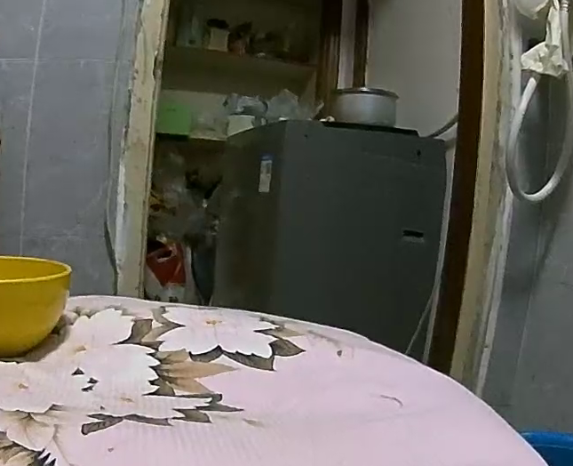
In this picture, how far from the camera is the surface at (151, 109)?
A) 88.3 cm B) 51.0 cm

A

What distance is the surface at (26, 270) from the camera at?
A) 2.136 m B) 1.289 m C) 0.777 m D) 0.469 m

D

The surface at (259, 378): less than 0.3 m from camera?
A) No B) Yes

A

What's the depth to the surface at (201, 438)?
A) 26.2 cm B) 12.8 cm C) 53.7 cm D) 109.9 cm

A

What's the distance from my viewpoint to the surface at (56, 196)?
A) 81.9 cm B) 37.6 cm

A

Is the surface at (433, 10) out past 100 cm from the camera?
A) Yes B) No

A

